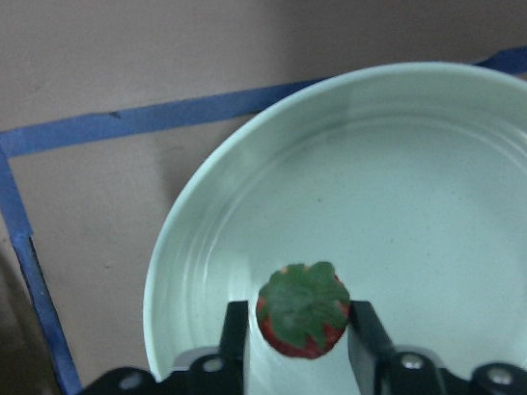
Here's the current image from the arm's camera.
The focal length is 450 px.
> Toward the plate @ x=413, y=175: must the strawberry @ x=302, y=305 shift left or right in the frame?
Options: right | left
right
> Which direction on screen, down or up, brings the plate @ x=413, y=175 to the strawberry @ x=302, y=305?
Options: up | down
down
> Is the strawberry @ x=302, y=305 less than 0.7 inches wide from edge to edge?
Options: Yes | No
No
